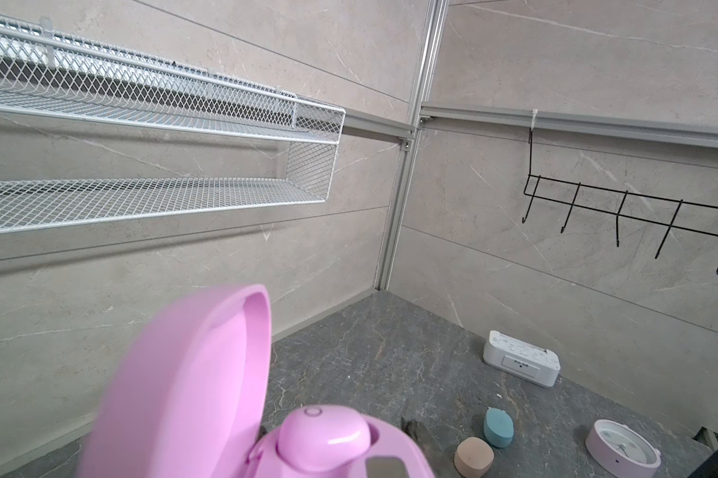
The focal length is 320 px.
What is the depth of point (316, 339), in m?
0.671
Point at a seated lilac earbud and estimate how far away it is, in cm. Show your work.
Location: (323, 439)
Endpoints: (276, 441), (370, 435)
Apparent size = sqrt((370 - 276)**2 + (441 - 435)**2) = 94 px
Physical size ~ 2.1 cm
Distance from the camera = focal length * physical size / apparent size = 320 * 2.1 / 94 = 7.1 cm
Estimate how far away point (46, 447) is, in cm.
38.1
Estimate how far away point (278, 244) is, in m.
0.618
